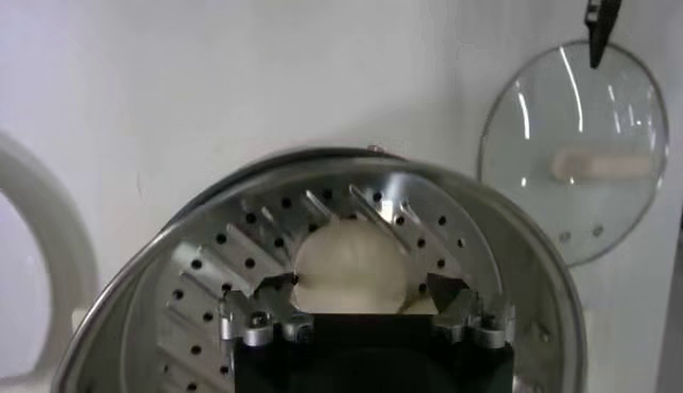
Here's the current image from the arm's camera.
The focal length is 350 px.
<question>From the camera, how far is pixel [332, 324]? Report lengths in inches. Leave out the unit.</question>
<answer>6.2</answer>
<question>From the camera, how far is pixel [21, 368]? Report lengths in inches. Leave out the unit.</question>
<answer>13.2</answer>
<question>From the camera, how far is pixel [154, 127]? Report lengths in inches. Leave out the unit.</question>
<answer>13.1</answer>
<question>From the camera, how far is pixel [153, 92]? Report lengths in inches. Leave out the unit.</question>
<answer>12.9</answer>
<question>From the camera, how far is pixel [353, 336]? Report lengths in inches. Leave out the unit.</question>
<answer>5.9</answer>
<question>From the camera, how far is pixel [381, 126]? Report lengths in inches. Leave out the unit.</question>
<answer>15.1</answer>
